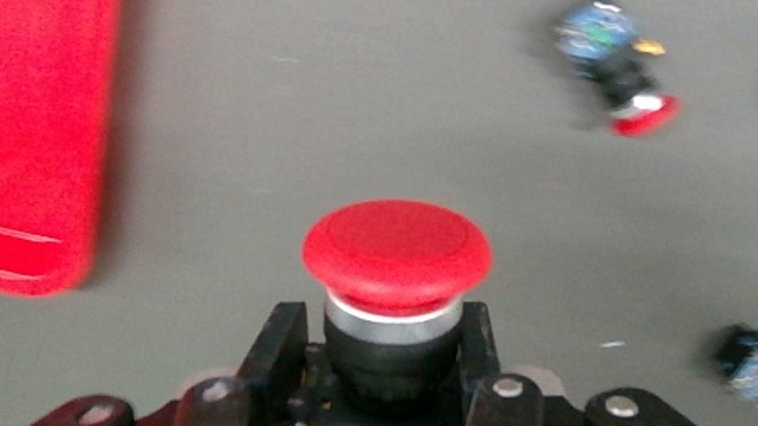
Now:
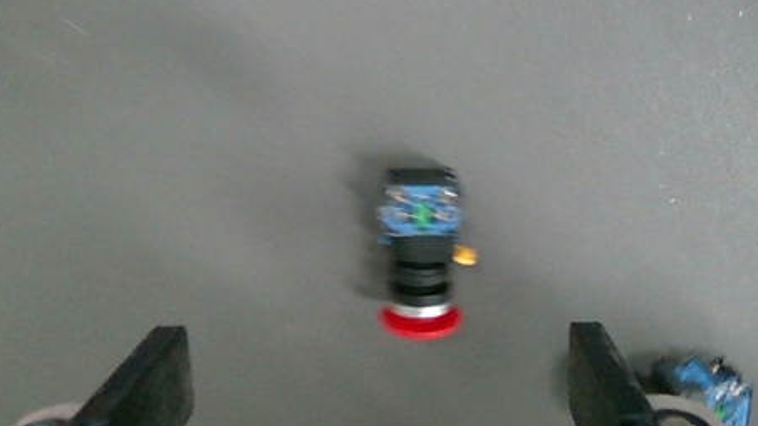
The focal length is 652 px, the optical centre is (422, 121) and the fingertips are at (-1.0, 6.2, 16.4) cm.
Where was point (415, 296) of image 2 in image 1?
[627, 99]
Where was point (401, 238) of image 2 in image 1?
[592, 61]
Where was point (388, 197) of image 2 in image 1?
[561, 35]
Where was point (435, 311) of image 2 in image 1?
[648, 103]
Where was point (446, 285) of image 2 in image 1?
[647, 79]
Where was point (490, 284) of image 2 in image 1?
[683, 61]
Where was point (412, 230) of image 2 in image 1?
[597, 49]
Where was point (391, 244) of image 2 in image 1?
[587, 70]
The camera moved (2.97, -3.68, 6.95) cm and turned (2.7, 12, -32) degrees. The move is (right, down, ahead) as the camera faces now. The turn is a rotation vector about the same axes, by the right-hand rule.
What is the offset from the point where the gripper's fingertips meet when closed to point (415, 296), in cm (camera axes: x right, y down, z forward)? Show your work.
In image 1: (627, 99)
Lens distortion: small
Corrected for the turn = (627, 99) rotated by (-2.7, -12, 32) degrees = (465, 200)
Disparity in y = 200 - 296 = -96 px
Pixels from centre = 200 - 121 = 79 px
Depth = (focal length * move down - pixels from centre * move ahead) / disparity = (652 * (-3.68) - 79 * 6.95) / (-96) = (-2399.36 - 549.05) / (-96) = -2948.41 / (-96) = 30.7 cm
Right of the camera = (x - centre x) * depth / focal length = (415 - 422) * 30.7 / 652 = -0.3 cm
Down from the camera = (y - centre y) * depth / focal length = (296 - 121) * 30.7 / 652 = 8.2 cm
From the fingertips = (right, down, depth) - fingertips = (-0.3, 8.2, 30.7) - (-1.0, 6.2, 16.4) = (0.7, 2.0, 14.3) cm
Would the fingertips close on that exact spot? no
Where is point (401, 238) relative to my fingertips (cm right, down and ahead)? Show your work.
In image 1: (592, 61)
Lens distortion: small
Corrected for the turn = (592, 61) rotated by (-2.7, -12, 32) degrees = (456, 151)
Disparity in y = 151 - 238 = -87 px
Pixels from centre = 151 - 121 = 30 px
Depth = (focal length * move down - pixels from centre * move ahead) / disparity = (652 * (-3.68) - 30 * 6.95) / (-87) = (-2399.36 - 208.5) / (-87) = -2607.86 / (-87) = 30.0 cm
Right of the camera = (x - centre x) * depth / focal length = (401 - 422) * 30.0 / 652 = -1.0 cm
Down from the camera = (y - centre y) * depth / focal length = (238 - 121) * 30.0 / 652 = 5.4 cm
From the fingertips = (right, down, depth) - fingertips = (-1.0, 5.4, 30.0) - (-1.0, 6.2, 16.4) = (0.0, -0.8, 13.6) cm
Would the fingertips close on that exact spot? no
